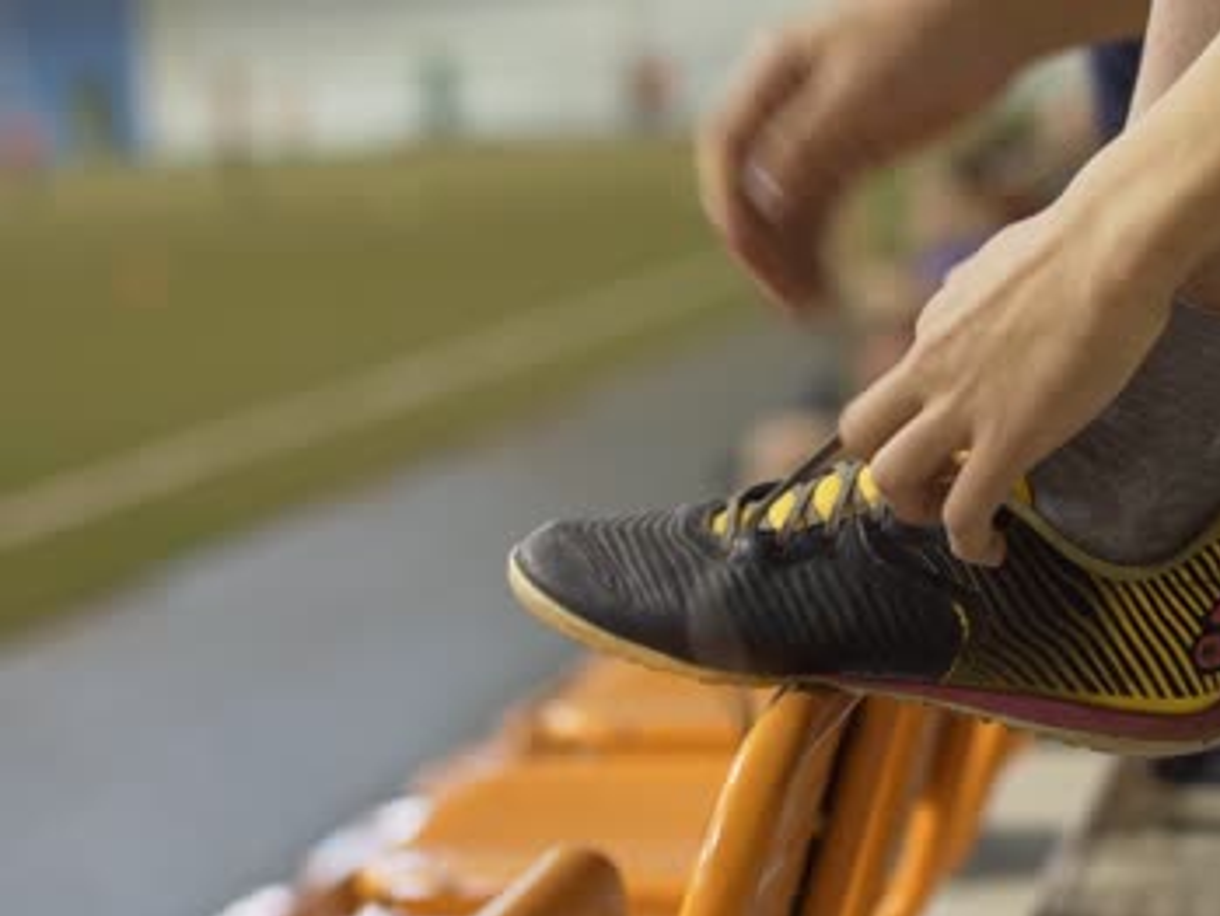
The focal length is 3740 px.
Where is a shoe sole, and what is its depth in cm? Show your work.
Location: (928, 693)
Edge pixels: (515, 596), (1214, 742)
Size in the image = sqrt((1214 - 515)^2 + (742 - 596)^2) = 714 px
Physical size ≈ 26.2 cm
Distance = focal length * physical size / size in the image = 3740 * 26.2 / 714 = 137.2 cm
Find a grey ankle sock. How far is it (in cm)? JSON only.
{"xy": [1162, 442], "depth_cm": 135.0}
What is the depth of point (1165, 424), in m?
1.349
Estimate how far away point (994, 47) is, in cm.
159.5
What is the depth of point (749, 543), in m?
1.368
